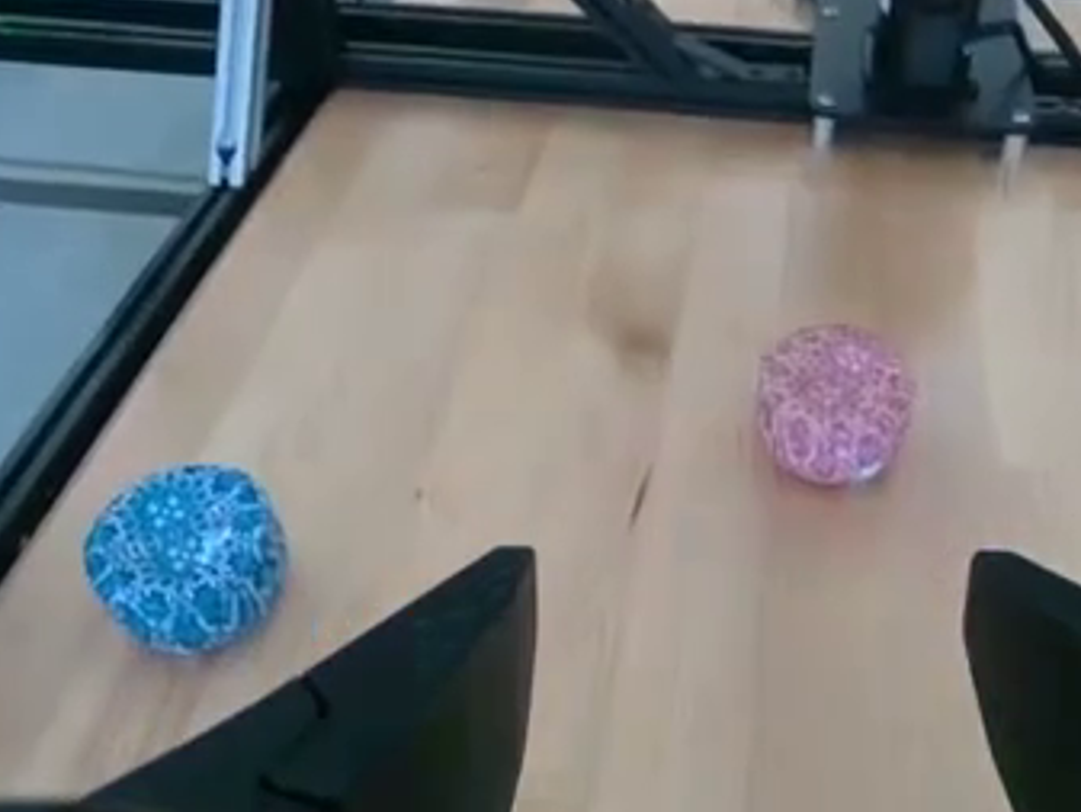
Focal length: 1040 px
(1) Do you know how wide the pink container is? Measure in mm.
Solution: approximately 59 mm
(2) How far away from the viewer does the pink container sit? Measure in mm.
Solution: approximately 407 mm
